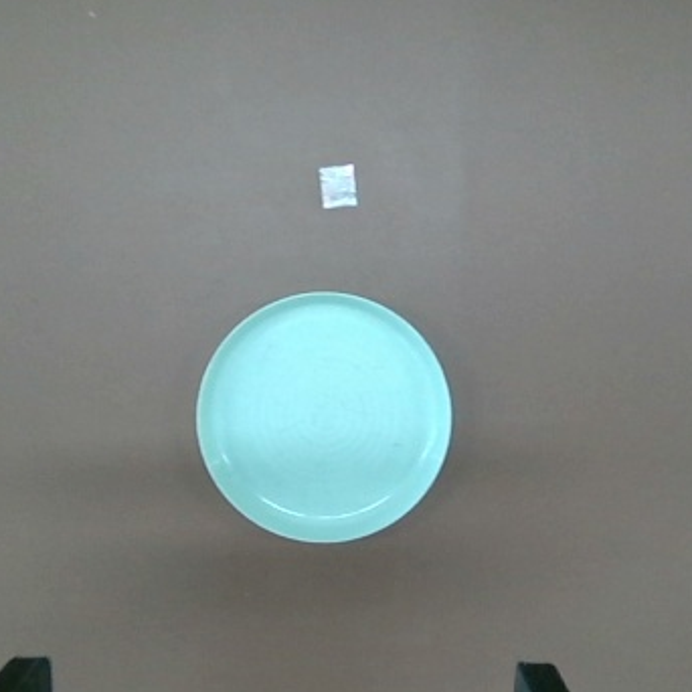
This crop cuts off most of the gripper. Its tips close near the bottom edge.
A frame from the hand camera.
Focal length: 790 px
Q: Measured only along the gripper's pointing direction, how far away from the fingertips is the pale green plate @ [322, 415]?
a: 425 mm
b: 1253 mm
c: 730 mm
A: a
